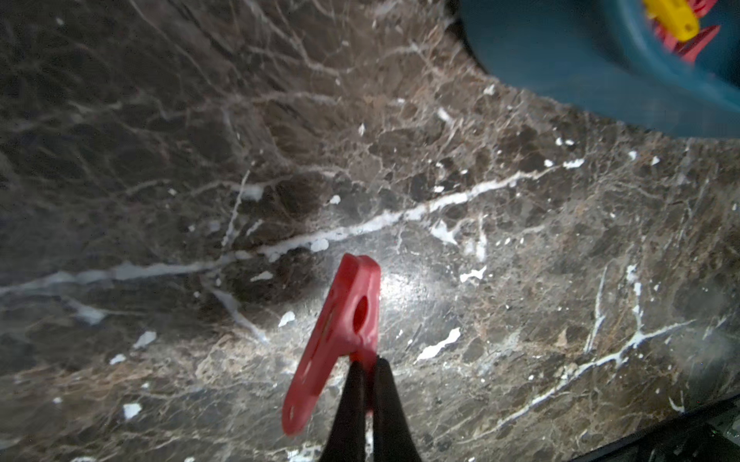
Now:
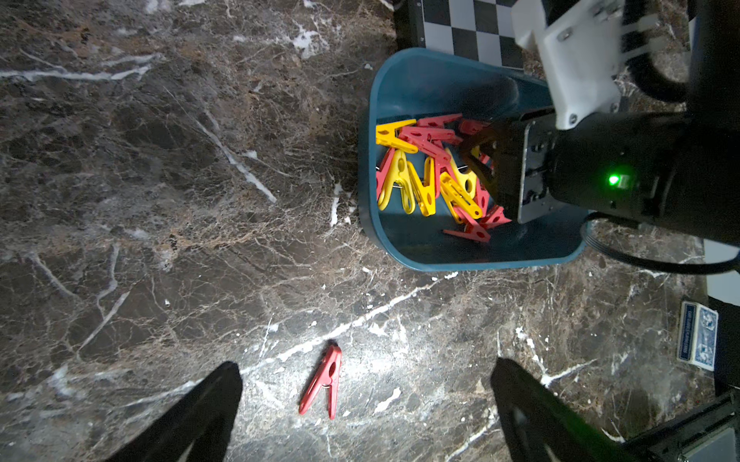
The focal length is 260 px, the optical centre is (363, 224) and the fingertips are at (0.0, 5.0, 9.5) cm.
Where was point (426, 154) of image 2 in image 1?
out of view
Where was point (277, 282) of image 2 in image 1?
[263, 94]
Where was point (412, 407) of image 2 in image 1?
[471, 356]
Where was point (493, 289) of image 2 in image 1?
[620, 201]
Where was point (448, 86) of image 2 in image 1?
out of view
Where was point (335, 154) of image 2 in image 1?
out of view
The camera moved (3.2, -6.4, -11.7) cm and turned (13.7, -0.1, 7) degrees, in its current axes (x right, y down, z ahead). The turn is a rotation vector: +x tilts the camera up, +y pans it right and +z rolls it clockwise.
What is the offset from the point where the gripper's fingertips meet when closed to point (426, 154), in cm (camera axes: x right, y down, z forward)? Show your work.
Match in image 1: out of view, so can't triangulate
Depth: about 27.8 cm
Right of the camera: about 6.7 cm
Down from the camera: about -7.0 cm
Offset = (right, down, depth) - fingertips = (6.7, -7.0, 27.8) - (0.0, 5.0, 9.5) = (6.7, -12.0, 18.3) cm
Between the fingers? no
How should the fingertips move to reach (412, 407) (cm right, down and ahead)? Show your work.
Match in image 1: (471, 356)
Lens distortion: small
With the camera's turn undone = (471, 356) rotated by (-13.7, 0.1, -7) degrees = (512, 429)
Shift in x = 512 - 412 = 100 px
Pixels from centre = 512 - 363 = 149 px
Depth = (focal length * move right - pixels from centre * move ahead) / shift = (260 * 3.2 - 149 * (-11.7)) / 100 = (832 - (-1743.3)) / 100 = 2575.3 / 100 = 25.8 cm
Right of the camera: about 4.8 cm
Down from the camera: about 17.1 cm
Offset = (right, down, depth) - fingertips = (4.8, 17.1, 25.8) - (0.0, 5.0, 9.5) = (4.8, 12.1, 16.3) cm
Between the fingers? no
